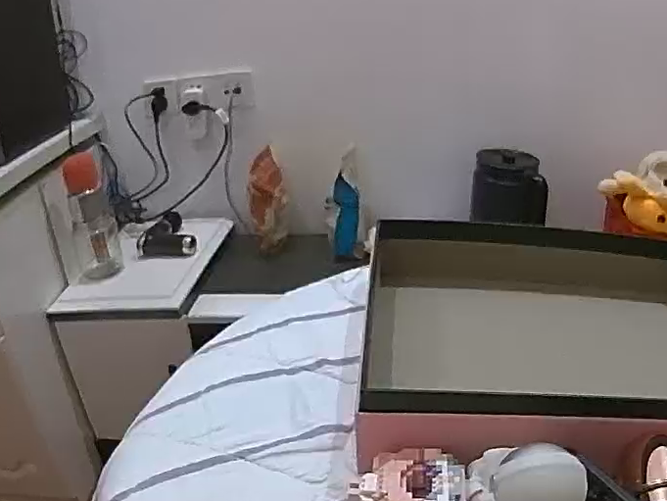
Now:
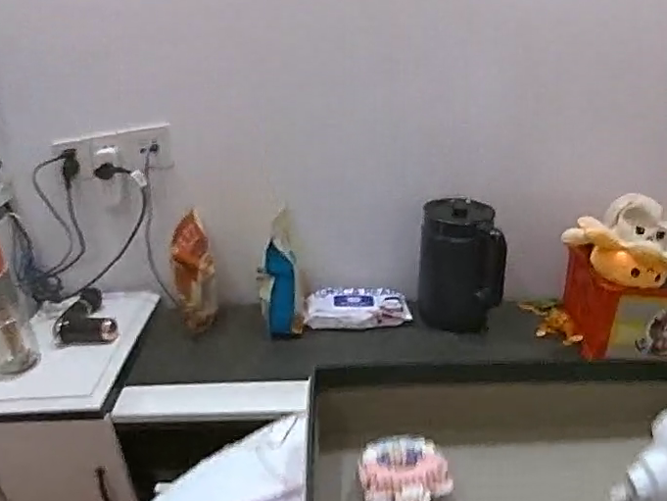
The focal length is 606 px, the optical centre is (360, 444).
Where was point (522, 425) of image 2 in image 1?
[536, 279]
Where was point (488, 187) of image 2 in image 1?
[535, 144]
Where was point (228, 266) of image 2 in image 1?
[299, 200]
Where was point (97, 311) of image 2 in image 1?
[178, 230]
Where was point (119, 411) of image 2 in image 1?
[194, 313]
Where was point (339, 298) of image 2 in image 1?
hidden
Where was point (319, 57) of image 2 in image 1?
[388, 18]
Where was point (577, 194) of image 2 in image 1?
[616, 156]
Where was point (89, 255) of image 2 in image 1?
[172, 183]
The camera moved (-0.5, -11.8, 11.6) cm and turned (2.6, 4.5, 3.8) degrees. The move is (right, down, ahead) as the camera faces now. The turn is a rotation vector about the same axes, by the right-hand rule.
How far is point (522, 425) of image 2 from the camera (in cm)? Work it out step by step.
In image 1: (536, 279)
Lens distortion: too large to triangulate
Estimated depth ~ 40.7 cm
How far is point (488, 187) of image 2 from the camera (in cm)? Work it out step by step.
In image 1: (535, 144)
Lens distortion: too large to triangulate
Estimated depth ~ 107.8 cm
